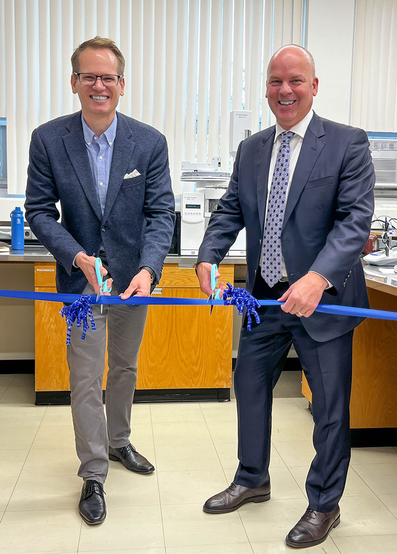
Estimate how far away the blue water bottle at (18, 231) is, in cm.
352.5
